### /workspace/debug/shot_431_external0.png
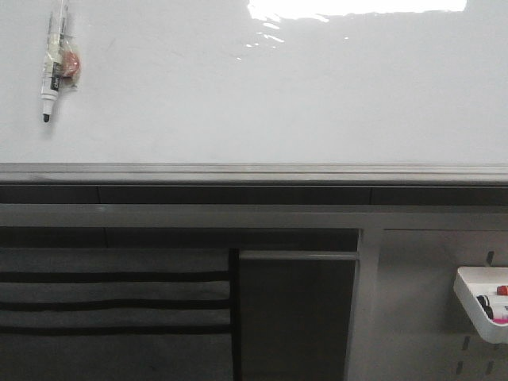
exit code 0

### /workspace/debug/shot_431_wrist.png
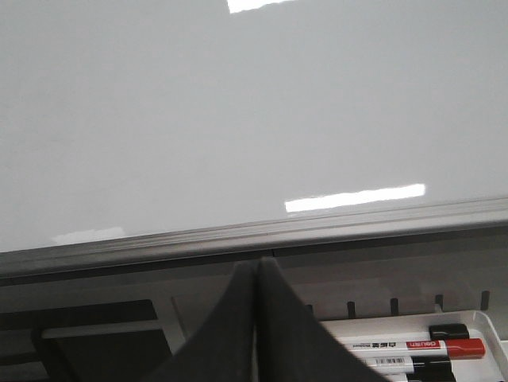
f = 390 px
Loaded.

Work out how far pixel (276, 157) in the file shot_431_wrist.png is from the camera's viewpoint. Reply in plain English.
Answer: 30.0 cm from the camera.
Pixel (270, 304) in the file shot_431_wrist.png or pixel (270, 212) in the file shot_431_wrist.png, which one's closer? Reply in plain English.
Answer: The nearer one is pixel (270, 304) in the file shot_431_wrist.png.
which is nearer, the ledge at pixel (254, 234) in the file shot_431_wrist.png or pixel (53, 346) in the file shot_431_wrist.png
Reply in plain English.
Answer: That's the ledge at pixel (254, 234) in the file shot_431_wrist.png.
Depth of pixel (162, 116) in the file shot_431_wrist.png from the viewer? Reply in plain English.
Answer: Somewhere near 32.0 cm.
